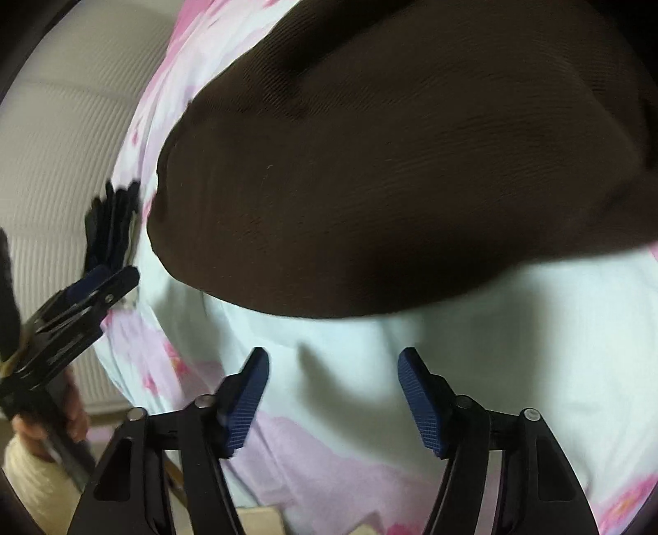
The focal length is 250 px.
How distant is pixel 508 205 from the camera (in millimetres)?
75

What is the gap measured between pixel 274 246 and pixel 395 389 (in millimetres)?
99

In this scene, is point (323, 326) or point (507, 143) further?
point (323, 326)

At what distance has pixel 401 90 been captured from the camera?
0.091 metres

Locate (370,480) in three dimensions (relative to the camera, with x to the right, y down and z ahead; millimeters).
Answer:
(25, 127, 127)

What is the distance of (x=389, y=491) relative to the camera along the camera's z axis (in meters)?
0.119

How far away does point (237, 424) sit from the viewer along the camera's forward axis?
72 millimetres

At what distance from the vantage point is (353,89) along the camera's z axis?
102 mm

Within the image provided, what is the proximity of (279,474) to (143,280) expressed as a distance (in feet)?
1.092

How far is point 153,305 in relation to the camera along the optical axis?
0.289 metres

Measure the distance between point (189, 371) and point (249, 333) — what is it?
13.1 centimetres

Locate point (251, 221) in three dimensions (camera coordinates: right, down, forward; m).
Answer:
(-0.046, -0.036, 0.138)

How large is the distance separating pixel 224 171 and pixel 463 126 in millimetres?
148

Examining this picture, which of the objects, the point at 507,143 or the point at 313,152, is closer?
the point at 507,143

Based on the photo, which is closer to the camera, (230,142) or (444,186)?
(444,186)

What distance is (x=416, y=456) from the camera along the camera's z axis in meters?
0.114

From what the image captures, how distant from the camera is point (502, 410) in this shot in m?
0.094

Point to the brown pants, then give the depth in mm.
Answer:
(391, 185), 97 mm

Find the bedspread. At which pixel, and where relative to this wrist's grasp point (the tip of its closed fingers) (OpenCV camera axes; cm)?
(494, 350), offset (7.6, -0.5, -2.9)
